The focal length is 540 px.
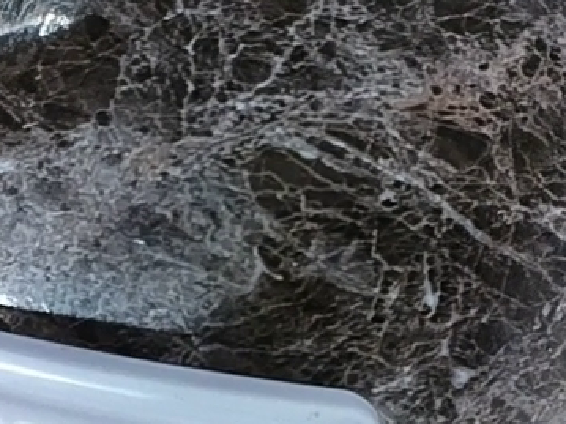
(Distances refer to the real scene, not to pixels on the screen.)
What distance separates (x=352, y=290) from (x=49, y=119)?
0.077 meters

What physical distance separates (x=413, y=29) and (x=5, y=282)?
10.8 centimetres

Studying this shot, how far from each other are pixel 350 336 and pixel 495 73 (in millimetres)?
67

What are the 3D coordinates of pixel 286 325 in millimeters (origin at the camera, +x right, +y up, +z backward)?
(1, -25, -116)

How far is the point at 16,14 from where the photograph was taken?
0.109 m

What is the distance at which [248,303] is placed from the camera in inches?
4.53

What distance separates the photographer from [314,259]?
11.4cm

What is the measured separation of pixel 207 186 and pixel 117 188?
0.065 ft

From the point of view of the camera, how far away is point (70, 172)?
0.368 ft

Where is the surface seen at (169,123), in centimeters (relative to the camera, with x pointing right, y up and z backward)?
(-2.4, 1.9, -11.2)

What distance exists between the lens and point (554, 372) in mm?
118

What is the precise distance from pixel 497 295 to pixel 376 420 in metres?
0.040

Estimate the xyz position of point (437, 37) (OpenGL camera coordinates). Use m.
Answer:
(0.033, 0.038, -0.110)

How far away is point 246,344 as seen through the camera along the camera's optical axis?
4.57 inches

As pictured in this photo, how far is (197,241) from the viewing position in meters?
0.114

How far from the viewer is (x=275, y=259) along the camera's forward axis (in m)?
0.114

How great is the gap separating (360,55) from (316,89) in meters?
0.012

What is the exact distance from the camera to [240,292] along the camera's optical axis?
115 millimetres
